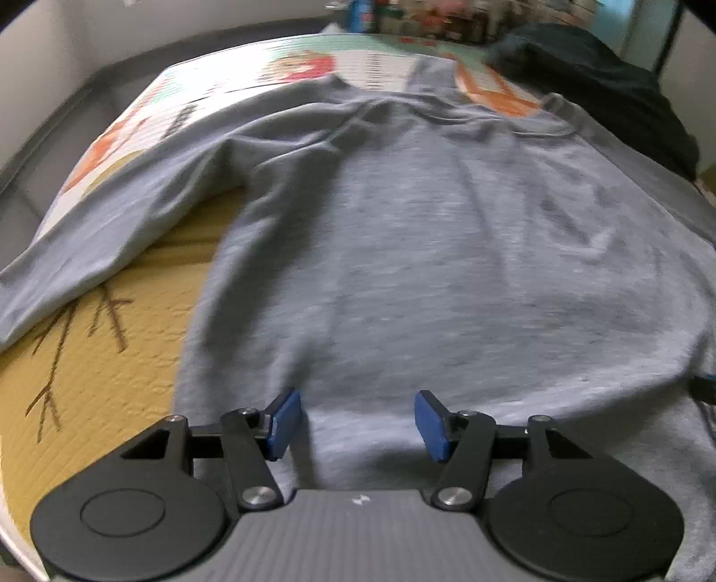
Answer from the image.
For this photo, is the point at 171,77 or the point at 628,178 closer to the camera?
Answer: the point at 628,178
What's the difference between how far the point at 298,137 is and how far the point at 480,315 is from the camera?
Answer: approx. 52 mm
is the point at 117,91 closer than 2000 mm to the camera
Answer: yep
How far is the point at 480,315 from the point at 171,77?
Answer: approx. 697 mm
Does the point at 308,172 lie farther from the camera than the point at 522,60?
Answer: nope
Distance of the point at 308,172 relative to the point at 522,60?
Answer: approx. 445 mm
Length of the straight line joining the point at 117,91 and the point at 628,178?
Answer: approx. 1880 mm
